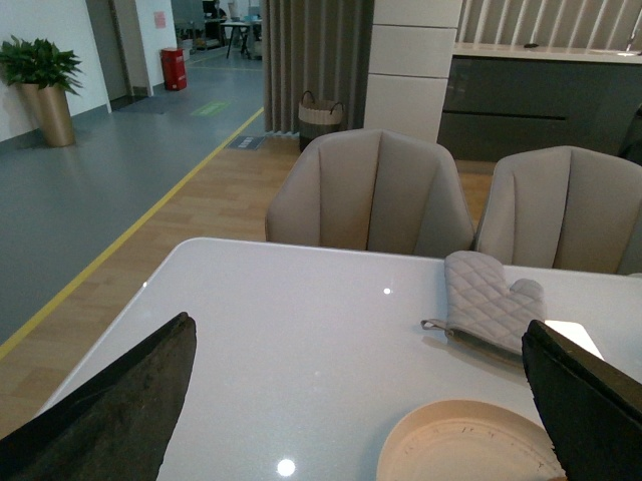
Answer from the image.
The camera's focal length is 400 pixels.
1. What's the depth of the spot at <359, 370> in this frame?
53.0 cm
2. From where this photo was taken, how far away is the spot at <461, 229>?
84.5 cm
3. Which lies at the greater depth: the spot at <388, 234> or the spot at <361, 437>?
the spot at <388, 234>
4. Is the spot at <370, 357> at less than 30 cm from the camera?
no
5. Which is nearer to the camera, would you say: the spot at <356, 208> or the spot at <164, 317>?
the spot at <164, 317>
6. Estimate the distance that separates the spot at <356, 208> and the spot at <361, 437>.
54.7 cm
